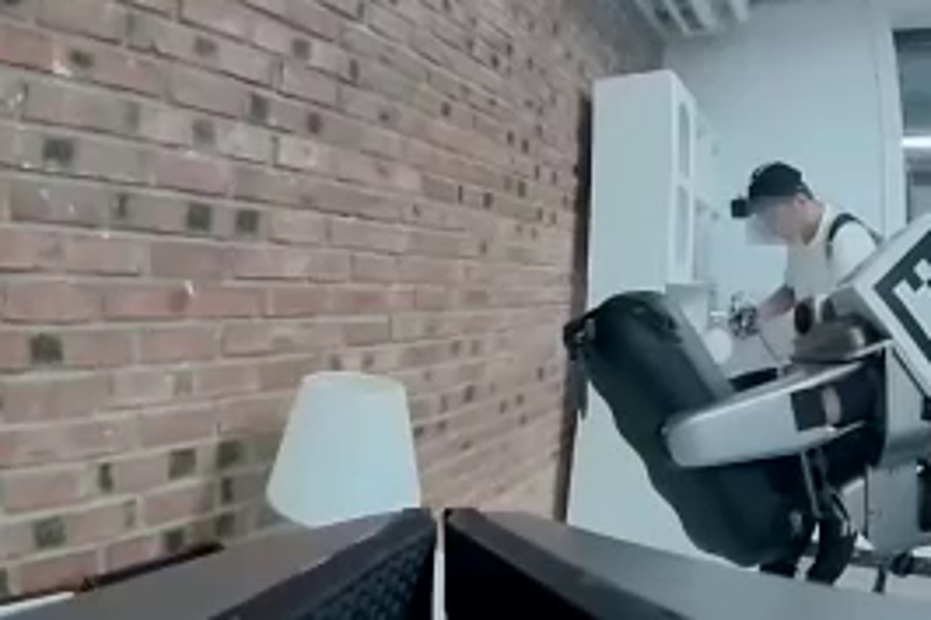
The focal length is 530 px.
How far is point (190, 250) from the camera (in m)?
0.707
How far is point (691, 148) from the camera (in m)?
1.679
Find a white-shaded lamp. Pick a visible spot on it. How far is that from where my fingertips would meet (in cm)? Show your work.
Where the fingertips would meet: pixel (465, 485), depth: about 11.0 cm
White-shaded lamp: pixel (348, 443), depth: about 66.0 cm
Ahead = object depth - fingertip depth = 66.0 - 11.0 = 55.0 cm
Right of the fingertips: about -11.3 cm
Down from the fingertips: about 20.9 cm
Total distance = sqrt(ahead^2 + right^2 + down^2) = sqrt(55.0^2 + (-11.3)^2 + 20.9^2) = 59.9 cm
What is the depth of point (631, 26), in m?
2.249
